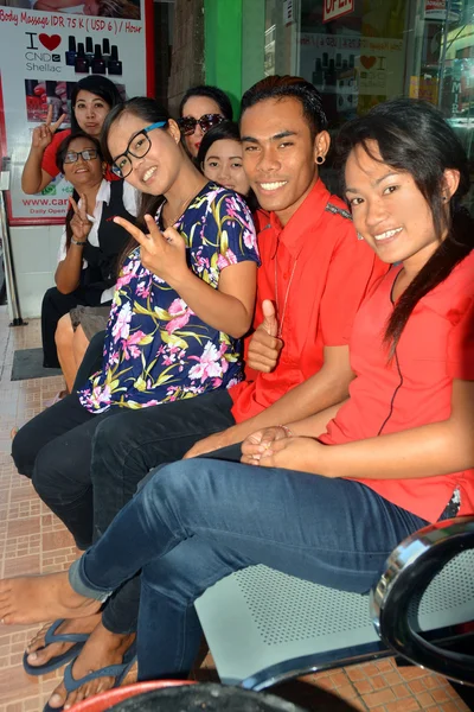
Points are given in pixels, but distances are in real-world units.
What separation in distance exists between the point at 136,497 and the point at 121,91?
401cm

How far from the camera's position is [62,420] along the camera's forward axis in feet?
6.13

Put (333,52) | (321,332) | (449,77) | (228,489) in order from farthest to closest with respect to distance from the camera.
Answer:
1. (333,52)
2. (449,77)
3. (321,332)
4. (228,489)

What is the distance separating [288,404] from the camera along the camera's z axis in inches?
60.6

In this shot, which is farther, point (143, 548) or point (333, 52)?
point (333, 52)

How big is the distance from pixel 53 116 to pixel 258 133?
3.43 meters

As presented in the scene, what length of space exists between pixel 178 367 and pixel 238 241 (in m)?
0.40

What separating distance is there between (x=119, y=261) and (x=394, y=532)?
1.29 meters

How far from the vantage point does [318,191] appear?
1.62m

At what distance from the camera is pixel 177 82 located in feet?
15.5

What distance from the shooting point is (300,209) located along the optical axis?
1.60 m

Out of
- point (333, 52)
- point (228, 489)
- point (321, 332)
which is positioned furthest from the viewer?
point (333, 52)

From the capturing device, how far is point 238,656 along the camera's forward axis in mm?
1025

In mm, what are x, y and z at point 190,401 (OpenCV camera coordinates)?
(-136, 132, 1690)

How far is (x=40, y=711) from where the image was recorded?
4.83 feet

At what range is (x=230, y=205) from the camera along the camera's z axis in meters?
1.64

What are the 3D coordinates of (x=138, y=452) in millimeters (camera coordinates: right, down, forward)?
(-265, 259, 1565)

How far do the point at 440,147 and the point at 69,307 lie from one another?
87.6 inches

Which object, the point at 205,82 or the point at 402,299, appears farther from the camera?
the point at 205,82

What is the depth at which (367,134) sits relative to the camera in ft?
4.11

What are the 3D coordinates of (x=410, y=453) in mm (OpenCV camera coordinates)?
(327, 184, 1100)

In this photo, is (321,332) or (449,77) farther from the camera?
(449,77)

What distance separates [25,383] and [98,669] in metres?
2.40
